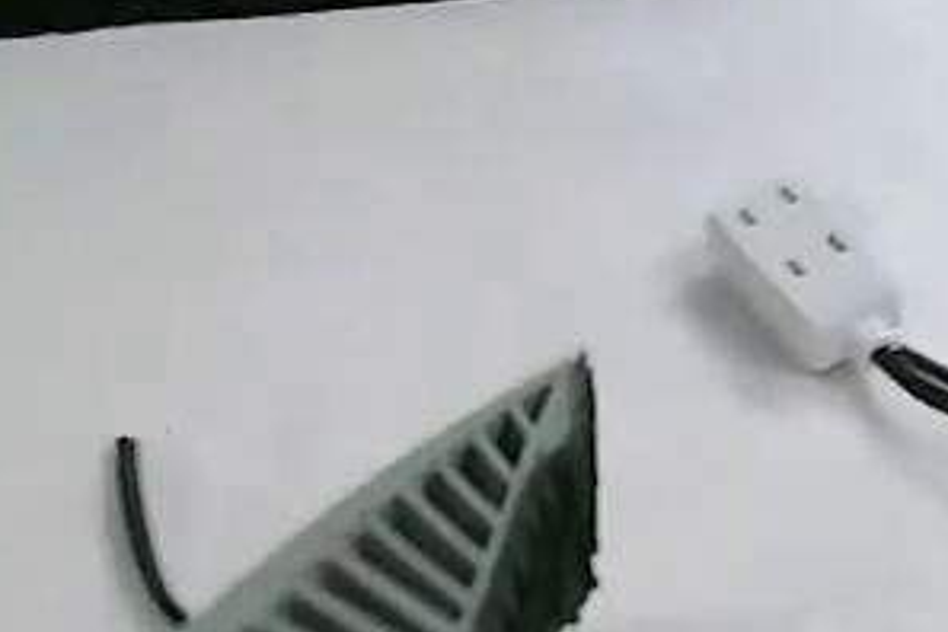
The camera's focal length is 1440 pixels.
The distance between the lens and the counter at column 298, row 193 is 40.2 cm.
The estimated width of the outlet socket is 3.1 cm.
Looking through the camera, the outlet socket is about 34.1 cm away.
